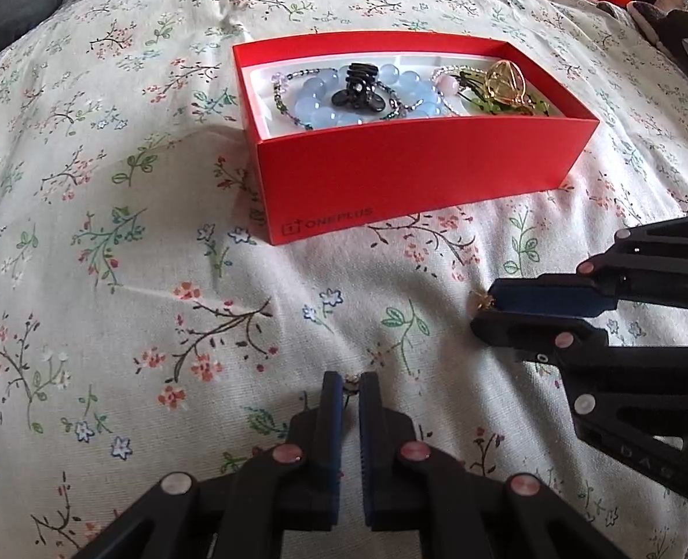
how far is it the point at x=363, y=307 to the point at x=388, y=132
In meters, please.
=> Approximately 0.070 m.
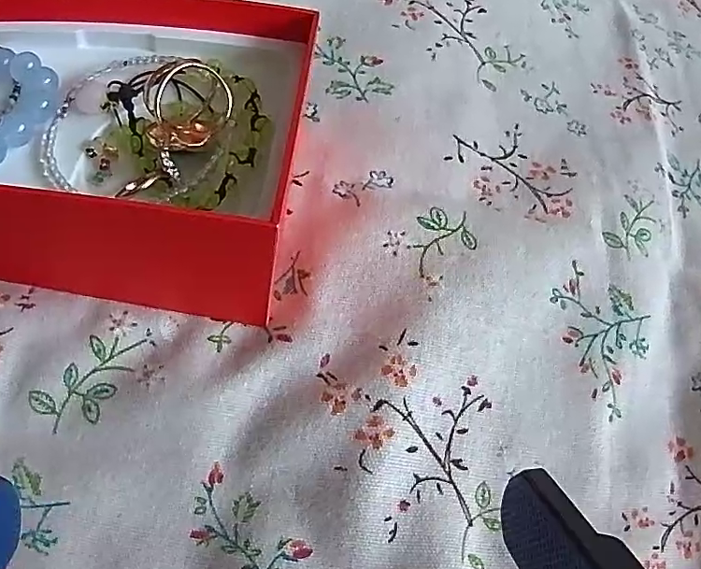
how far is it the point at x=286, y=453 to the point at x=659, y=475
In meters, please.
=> Approximately 0.134 m.
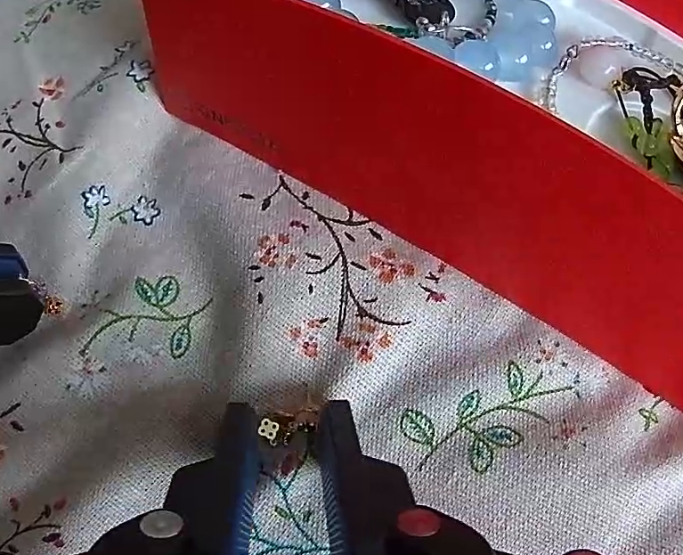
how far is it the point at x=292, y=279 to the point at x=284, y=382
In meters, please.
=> Approximately 0.025 m.
